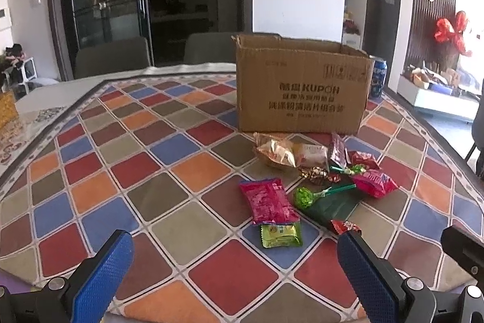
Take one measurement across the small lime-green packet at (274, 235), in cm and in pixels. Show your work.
Physical size ≈ 4.4 cm
Edges: (260, 237), (301, 233)
Size in the image = √((301 − 260)² + (237 − 233)²) = 41 px
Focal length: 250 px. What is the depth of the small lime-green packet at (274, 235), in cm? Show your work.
Distance = focal length × physical size / size in the image = 250 × 4.4 / 41 = 26.8 cm
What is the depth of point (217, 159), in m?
0.375
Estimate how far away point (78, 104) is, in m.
0.598
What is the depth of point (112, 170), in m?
0.357
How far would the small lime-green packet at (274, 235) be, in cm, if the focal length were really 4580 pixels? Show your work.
Distance = focal length × physical size / size in the image = 4580 × 4.4 / 41 = 491.5 cm
